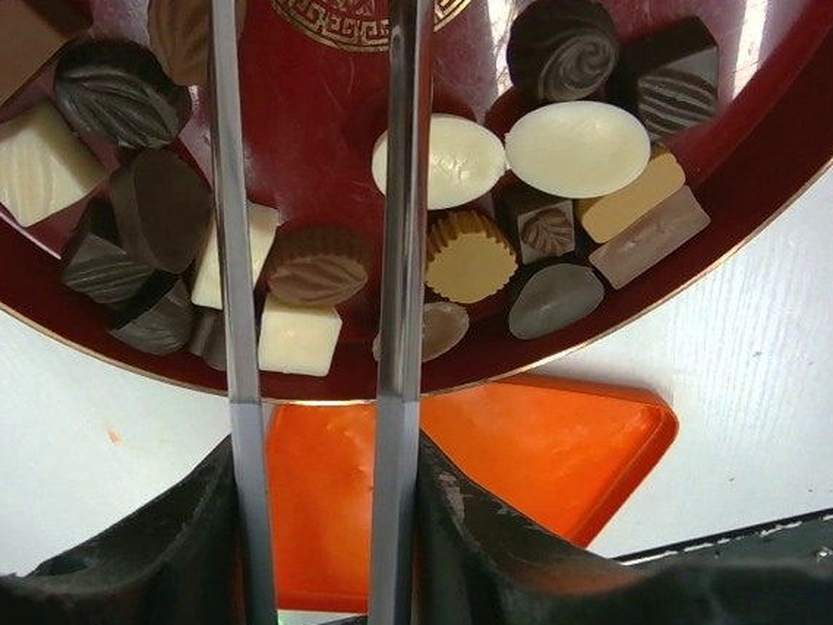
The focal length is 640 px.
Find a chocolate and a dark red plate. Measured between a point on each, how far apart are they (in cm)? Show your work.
Chocolate: at (122, 101), depth: about 16.4 cm
Dark red plate: at (820, 57), depth: about 18.5 cm
Offset across the image: about 20.0 cm
Depth offset = 18.5 - 16.4 = 2.1 cm
Total distance = sqrt(offset across the image^2 + depth offset^2) = sqrt(20.0^2 + 2.1^2) = 20.1 cm
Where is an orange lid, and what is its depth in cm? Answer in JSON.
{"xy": [557, 439], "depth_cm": 29.1}
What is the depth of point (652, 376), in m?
0.279
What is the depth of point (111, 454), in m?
0.277
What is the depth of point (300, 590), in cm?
36.1
